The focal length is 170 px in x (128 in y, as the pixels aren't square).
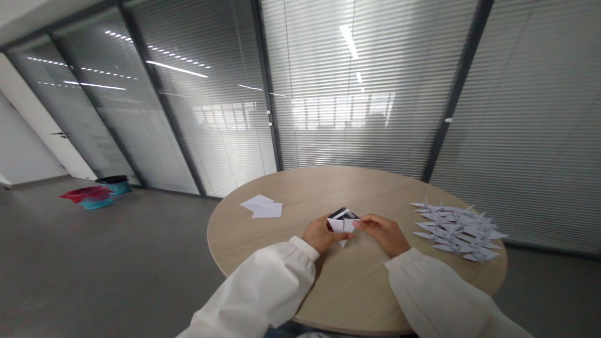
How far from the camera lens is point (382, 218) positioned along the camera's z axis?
32.4 centimetres

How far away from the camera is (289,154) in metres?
1.47

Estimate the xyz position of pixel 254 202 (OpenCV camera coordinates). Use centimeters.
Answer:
(-16.5, 15.8, 60.3)

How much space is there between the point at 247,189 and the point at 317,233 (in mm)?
488

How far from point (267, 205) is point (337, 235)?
310mm

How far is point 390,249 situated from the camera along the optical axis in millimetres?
271

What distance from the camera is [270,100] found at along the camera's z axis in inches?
47.75

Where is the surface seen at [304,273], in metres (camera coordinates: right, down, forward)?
(0.006, 0.226, 0.263)

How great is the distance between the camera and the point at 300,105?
6.78m

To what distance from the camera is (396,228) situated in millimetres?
304

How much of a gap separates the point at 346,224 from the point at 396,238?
95mm

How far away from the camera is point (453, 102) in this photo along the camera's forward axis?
33.36 inches

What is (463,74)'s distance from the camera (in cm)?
76.6

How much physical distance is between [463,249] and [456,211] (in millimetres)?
192

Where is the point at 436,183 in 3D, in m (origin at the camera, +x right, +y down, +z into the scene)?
(0.909, 0.123, 1.048)

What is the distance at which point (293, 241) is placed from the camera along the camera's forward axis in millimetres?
312

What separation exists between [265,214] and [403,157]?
1.86 metres
